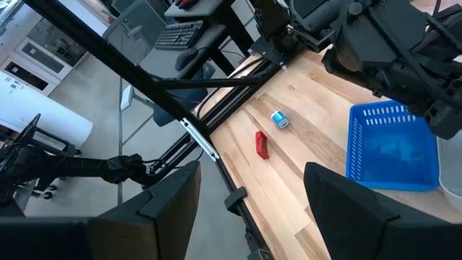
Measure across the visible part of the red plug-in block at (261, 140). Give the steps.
Actual span ≈ 6.8 cm
Edge pixels: (260, 131), (263, 158)
Apparent span = √((263 - 260)² + (158 - 131)²) = 27 px
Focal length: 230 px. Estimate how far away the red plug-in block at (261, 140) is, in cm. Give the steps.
Distance from the camera = focal length × actual span / apparent span = 230 × 6.8 / 27 = 57.9 cm
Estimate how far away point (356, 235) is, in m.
0.069
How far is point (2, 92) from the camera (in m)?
3.455
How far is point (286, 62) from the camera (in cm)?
69.7
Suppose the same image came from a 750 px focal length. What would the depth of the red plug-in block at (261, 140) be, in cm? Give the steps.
Distance from the camera = focal length × actual span / apparent span = 750 × 6.8 / 27 = 188.9 cm
